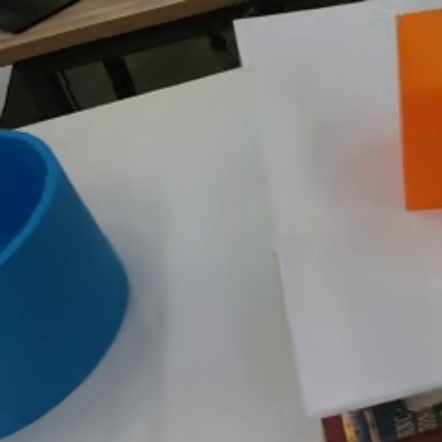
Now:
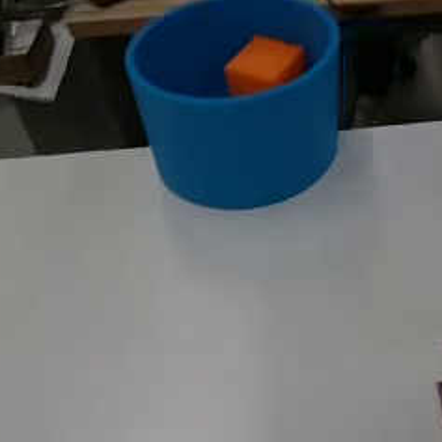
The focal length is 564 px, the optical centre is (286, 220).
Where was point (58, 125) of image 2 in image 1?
hidden
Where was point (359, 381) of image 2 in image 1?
[205, 266]
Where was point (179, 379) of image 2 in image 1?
hidden
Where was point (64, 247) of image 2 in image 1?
out of view
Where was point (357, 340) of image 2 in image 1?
[206, 235]
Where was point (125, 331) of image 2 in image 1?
hidden
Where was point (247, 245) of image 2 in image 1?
[114, 182]
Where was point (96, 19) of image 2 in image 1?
[11, 44]
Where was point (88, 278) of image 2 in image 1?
out of view
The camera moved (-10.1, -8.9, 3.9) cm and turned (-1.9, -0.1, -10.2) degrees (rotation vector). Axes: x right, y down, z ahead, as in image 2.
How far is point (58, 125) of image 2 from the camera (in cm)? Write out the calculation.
In image 1: hidden, so can't triangulate
Depth ≈ 132.6 cm
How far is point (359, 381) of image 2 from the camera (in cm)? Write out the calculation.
In image 1: (205, 266)
Lens distortion: small
With the camera's turn undone = (205, 266) rotated by (1.9, 0.1, 10.2) degrees = (201, 232)
Shift in x = 201 - 359 = -158 px
Pixels from centre = 201 - 286 = -85 px
Depth = (focal length * move right - pixels from centre * move ahead) / shift = (564 * (-10.1) - (-85) * 3.9) / (-158) = (-5696.4 - (-331.5)) / (-158) = -5364.9 / (-158) = 34.0 cm
